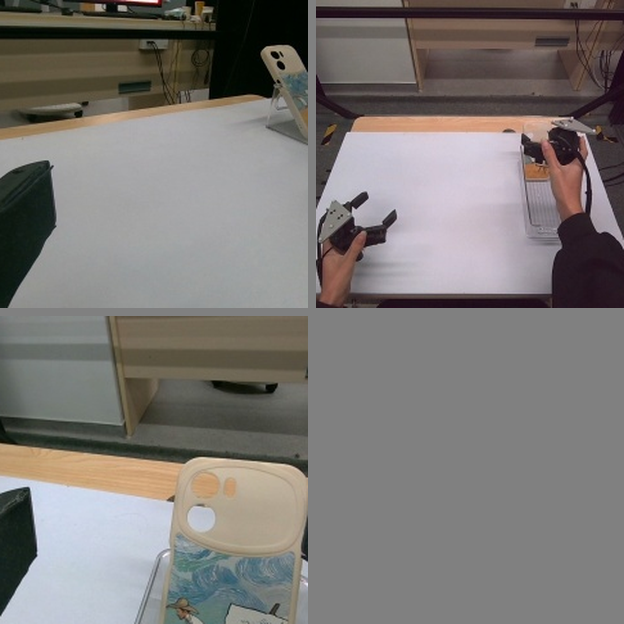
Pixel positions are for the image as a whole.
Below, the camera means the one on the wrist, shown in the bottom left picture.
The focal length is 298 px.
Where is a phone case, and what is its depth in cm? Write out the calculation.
Location: (233, 556)
Opposite edges: (170, 548), (301, 563)
Span in the image = sqrt((301 - 170)^2 + (563 - 548)^2) = 132 px
True span: about 7.8 cm
Depth = focal length * true span / span in the image = 298 * 7.8 / 132 = 17.6 cm
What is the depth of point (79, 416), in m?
1.629
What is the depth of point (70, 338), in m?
1.340
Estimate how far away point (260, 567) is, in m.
0.179
